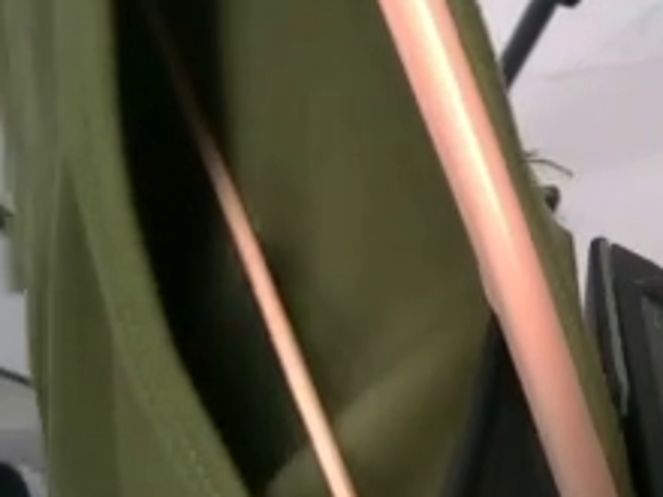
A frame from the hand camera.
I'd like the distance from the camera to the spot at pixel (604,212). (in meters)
1.371 meters
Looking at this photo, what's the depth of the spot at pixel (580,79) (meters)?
1.469 meters
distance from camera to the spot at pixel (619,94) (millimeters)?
1472 millimeters
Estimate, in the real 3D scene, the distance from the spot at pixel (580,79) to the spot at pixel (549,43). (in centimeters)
7.3 centimeters
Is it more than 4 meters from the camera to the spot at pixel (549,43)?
No
